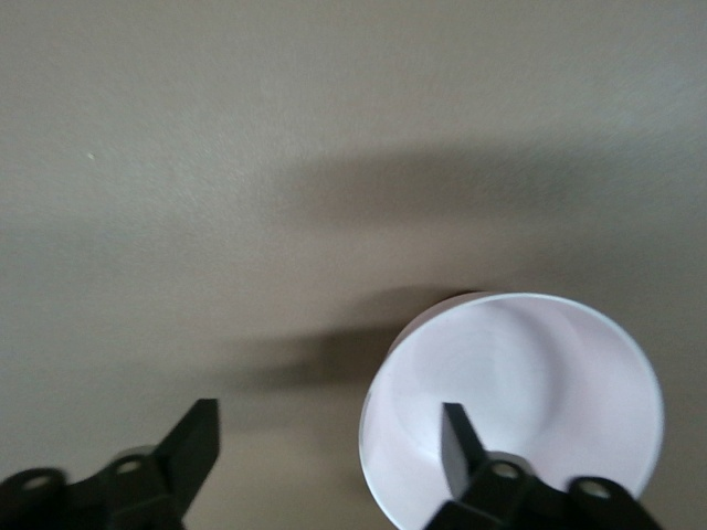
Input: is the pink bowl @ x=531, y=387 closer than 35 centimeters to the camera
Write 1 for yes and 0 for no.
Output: 1
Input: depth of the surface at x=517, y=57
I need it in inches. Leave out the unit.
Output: 7.1
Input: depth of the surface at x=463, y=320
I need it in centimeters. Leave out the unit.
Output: 19.8
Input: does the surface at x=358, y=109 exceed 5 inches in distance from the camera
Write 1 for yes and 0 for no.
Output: 1
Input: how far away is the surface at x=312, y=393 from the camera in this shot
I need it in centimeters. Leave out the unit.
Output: 20.7
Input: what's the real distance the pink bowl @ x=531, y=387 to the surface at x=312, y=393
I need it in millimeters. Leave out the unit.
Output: 106
